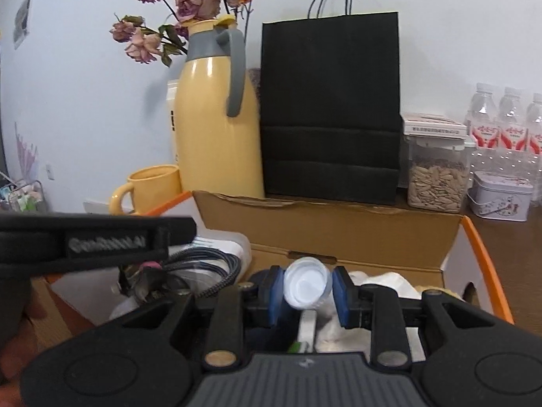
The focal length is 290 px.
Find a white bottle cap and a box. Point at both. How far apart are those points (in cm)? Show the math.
White bottle cap: pixel (307, 281), depth ≈ 14.4 cm
Box: pixel (498, 197), depth ≈ 40.9 cm
Gap across the image ≈ 31.7 cm
Depth gap = 40.9 - 14.4 = 26.5 cm
Straight-line distance = √(gap across the image² + depth gap²) = √(31.7² + 26.5²) = 41.3 cm
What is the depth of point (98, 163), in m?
0.894
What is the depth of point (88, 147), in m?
0.891
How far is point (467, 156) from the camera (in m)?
0.410
